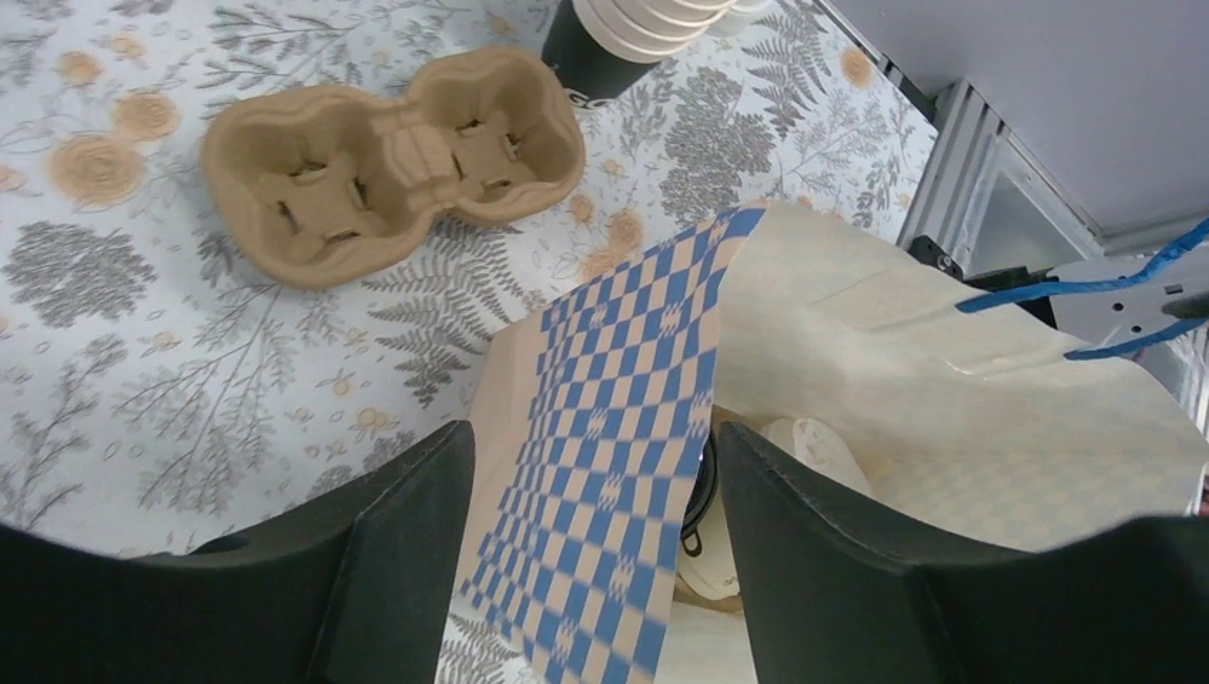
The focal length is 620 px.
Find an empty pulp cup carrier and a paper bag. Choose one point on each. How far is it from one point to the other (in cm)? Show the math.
Empty pulp cup carrier: pixel (392, 157), depth ≈ 35.2 cm
Paper bag: pixel (613, 472), depth ≈ 19.9 cm
Offset in the image plane ≈ 19.6 cm
Depth offset = 35.2 - 19.9 = 15.3 cm
Total distance = √(offset in the image plane² + depth offset²) = √(19.6² + 15.3²) = 24.9 cm
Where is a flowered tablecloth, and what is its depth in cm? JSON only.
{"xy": [116, 328], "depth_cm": 33.3}
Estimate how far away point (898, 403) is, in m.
0.344
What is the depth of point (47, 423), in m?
0.316
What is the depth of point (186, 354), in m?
0.345
